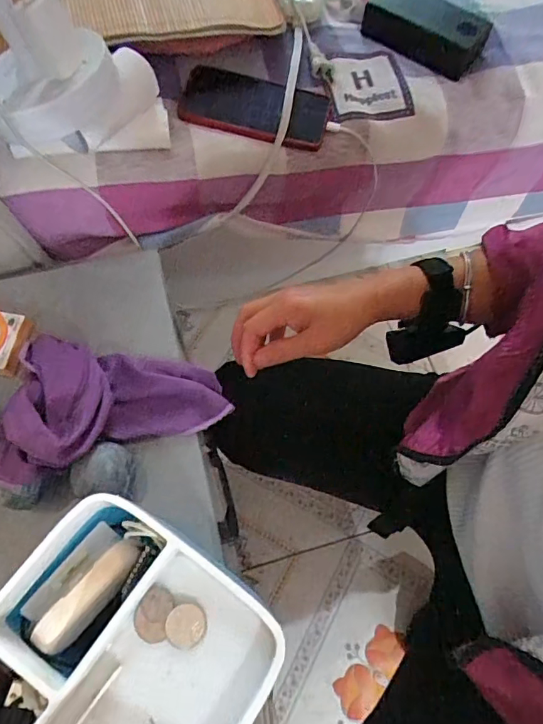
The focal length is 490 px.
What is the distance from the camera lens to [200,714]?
278 millimetres

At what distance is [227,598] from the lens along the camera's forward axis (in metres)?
0.30

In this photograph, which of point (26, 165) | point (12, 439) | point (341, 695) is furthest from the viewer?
point (341, 695)

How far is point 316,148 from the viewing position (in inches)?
22.05

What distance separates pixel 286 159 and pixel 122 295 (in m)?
0.24

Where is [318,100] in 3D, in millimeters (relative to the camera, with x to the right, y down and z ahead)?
(55, -308, 581)

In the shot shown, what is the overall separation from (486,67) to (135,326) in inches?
20.22

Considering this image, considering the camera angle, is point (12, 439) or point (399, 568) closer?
point (12, 439)

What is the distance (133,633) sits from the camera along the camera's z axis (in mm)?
293

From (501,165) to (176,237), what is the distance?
0.45 m

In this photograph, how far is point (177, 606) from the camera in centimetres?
29.8

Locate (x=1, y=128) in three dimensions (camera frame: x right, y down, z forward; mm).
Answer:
(-234, -202, 426)

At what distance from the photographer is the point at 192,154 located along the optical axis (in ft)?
1.73

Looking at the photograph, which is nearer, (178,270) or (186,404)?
(186,404)

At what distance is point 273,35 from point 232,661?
0.61 meters

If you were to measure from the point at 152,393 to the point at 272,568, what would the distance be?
0.49 meters

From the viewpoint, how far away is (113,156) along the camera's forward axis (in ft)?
1.69

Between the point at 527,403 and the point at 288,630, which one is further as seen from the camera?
the point at 288,630

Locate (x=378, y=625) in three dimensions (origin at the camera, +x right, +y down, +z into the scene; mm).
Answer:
(169, 415, 777)

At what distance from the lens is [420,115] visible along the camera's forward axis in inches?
22.68

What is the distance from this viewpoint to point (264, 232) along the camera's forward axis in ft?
2.09

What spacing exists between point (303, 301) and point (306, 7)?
1.370 feet

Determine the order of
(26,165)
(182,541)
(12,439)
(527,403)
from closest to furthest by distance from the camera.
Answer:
(527,403), (182,541), (12,439), (26,165)
